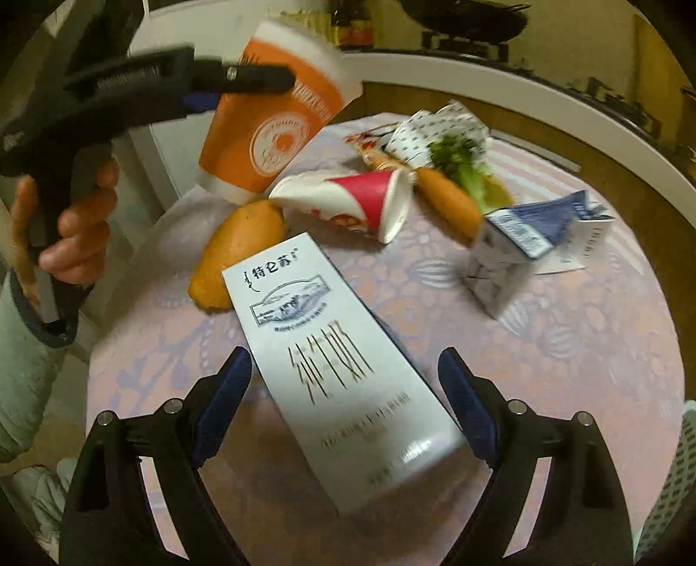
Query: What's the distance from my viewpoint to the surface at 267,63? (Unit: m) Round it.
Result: 0.11 m.
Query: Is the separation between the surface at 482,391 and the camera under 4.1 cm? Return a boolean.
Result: false
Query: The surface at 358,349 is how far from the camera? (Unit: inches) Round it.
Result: It's 4 in away.
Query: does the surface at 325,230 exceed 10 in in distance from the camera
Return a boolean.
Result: false
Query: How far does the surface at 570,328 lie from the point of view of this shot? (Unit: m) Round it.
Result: Somewhere near 0.13 m.
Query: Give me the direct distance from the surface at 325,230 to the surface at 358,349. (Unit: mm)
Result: They're about 113 mm apart.
